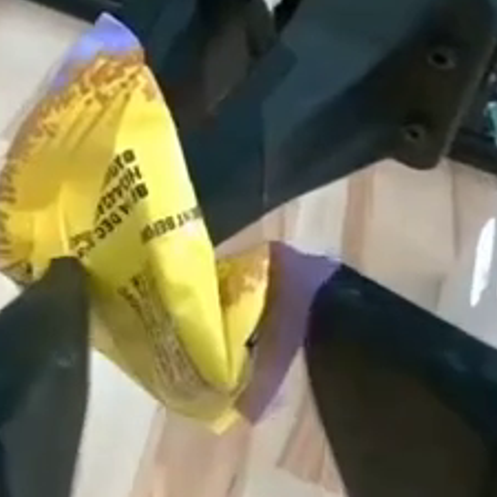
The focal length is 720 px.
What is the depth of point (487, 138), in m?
0.501
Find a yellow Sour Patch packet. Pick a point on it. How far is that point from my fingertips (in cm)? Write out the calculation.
Where the fingertips would meet: pixel (213, 299), depth: about 10.9 cm
Yellow Sour Patch packet: pixel (96, 199), depth: about 10.2 cm
Forward = object depth - fingertip depth = 10.2 - 10.9 = -0.7 cm
Right of the fingertips: about -1.7 cm
Down from the fingertips: about -1.5 cm
Distance = sqrt(forward^2 + right^2 + down^2) = sqrt((-0.7)^2 + (-1.7)^2 + (-1.5)^2) = 2.4 cm
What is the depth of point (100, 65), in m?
0.105
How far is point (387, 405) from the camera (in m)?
0.082
